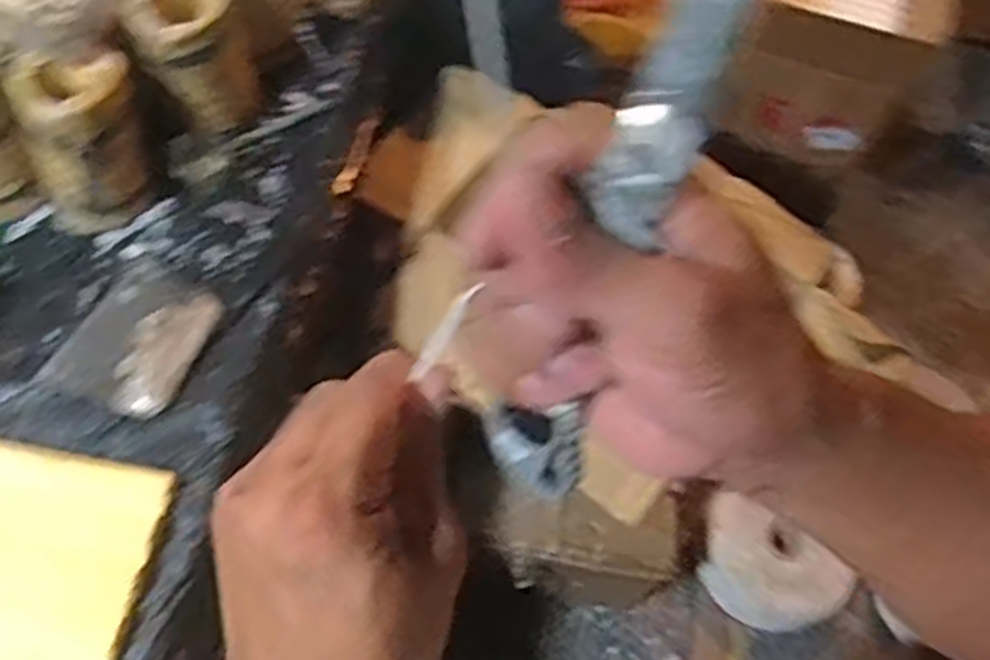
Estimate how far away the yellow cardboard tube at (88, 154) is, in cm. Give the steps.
Endpoints: (62, 59), (101, 232)
True span ≈ 15.9 cm
Span in pixels = sqrt((101 - 62)^2 + (232 - 59)^2) = 177 px
Focal length ≈ 910 px
Depth = focal length * true span / span in pixels = 910 * 15.9 / 177 = 81.7 cm
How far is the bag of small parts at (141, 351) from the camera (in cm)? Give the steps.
Endpoints: (171, 275), (94, 403)
True span ≈ 13.0 cm
Span in pixels = sqrt((171 - 94)^2 + (403 - 275)^2) = 149 px
Depth = focal length * true span / span in pixels = 910 * 13.0 / 149 = 79.4 cm
